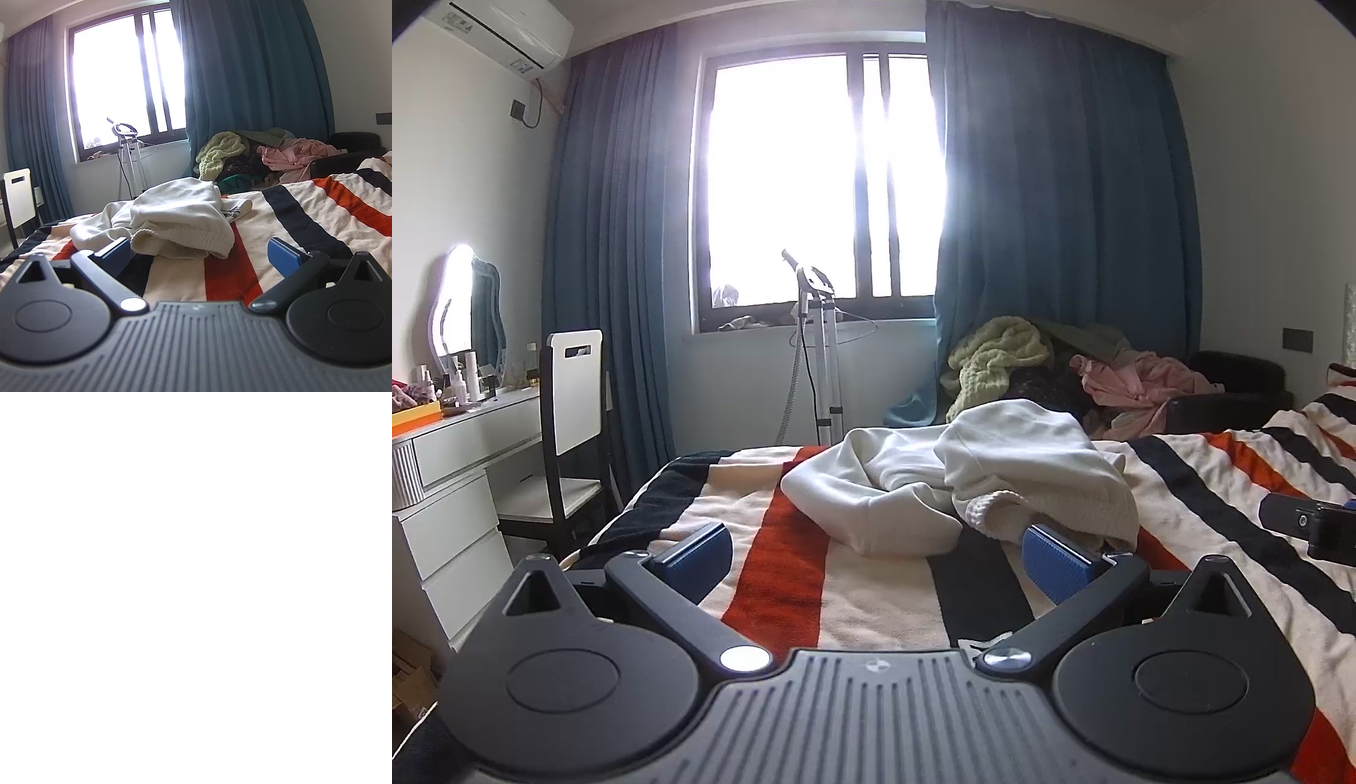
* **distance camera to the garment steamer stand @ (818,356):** 180 cm
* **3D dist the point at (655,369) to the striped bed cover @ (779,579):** 169 cm
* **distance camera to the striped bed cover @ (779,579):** 45 cm
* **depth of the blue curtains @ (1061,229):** 180 cm
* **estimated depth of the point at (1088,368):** 155 cm
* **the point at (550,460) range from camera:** 111 cm
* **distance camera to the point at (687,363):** 193 cm
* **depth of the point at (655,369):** 184 cm
